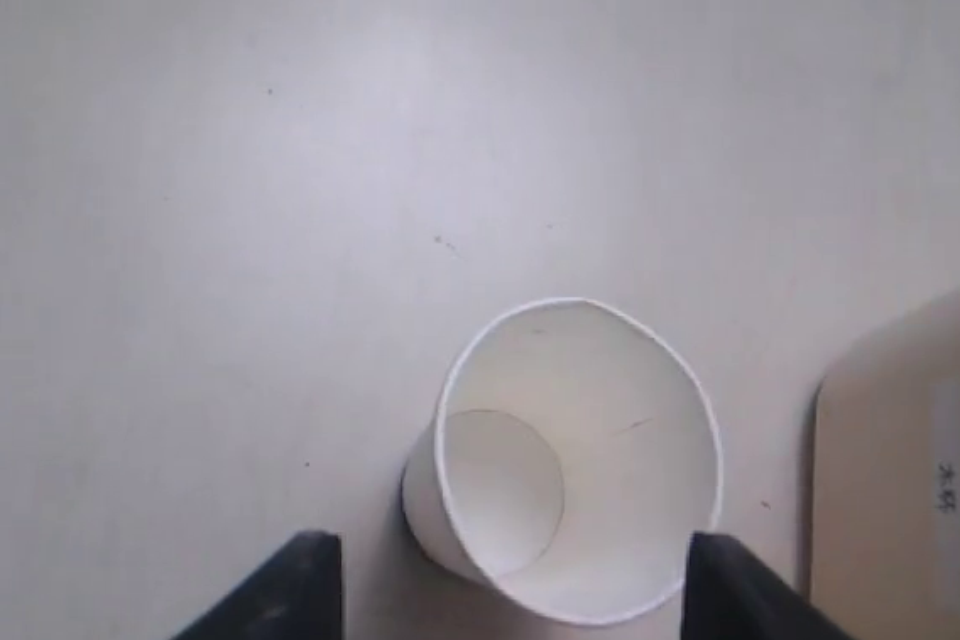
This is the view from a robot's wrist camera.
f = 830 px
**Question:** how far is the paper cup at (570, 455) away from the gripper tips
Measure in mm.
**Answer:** 146 mm

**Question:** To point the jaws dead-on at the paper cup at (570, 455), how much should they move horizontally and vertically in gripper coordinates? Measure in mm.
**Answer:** right: 17 mm, then down: 46 mm

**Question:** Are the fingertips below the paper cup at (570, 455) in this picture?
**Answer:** yes

